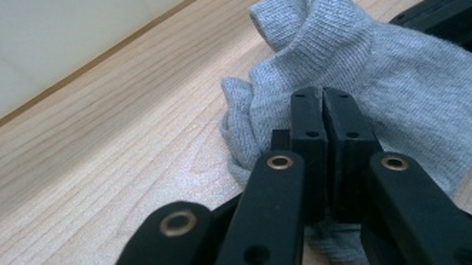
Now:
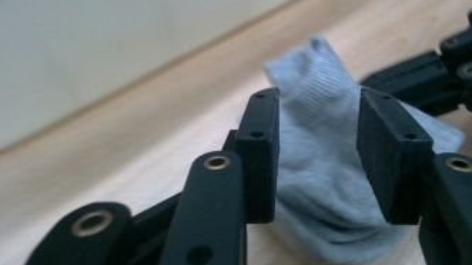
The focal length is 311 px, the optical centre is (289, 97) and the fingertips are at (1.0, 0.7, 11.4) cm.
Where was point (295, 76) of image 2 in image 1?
[293, 17]
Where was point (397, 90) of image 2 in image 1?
[427, 27]
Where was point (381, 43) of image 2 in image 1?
out of view
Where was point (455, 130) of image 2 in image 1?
out of view
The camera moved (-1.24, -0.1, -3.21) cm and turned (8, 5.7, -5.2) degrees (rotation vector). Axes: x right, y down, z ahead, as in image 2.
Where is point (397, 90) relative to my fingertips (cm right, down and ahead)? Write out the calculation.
Match in image 1: (427, 27)
Lens distortion: small
Corrected for the turn = (427, 27) rotated by (-8, -5.7, 5.2) degrees = (393, 84)
Shift in y = 84 - 90 = -6 px, too small to triangulate
Depth ≈ 11.3 cm
Right of the camera = (x - centre x) × depth / focal length = (397 - 289) × 11.3 / 311 = 3.9 cm
Down from the camera = (y - centre y) × depth / focal length = (90 - 97) × 11.3 / 311 = -0.3 cm
Offset = (right, down, depth) - fingertips = (3.9, -0.3, 11.3) - (1.0, 0.7, 11.4) = (2.9, -1.0, -0.1) cm
Between the fingers? maybe
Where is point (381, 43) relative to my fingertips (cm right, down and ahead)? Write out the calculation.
Match in image 1: out of view, so can't triangulate
Depth ≈ 22.3 cm
Right of the camera = (x - centre x) × depth / focal length = (381 - 289) × 22.3 / 311 = 6.6 cm
Down from the camera = (y - centre y) × depth / focal length = (43 - 97) × 22.3 / 311 = -3.9 cm
Offset = (right, down, depth) - fingertips = (6.6, -3.9, 22.3) - (1.0, 0.7, 11.4) = (5.6, -4.6, 10.9) cm
Between the fingers? no
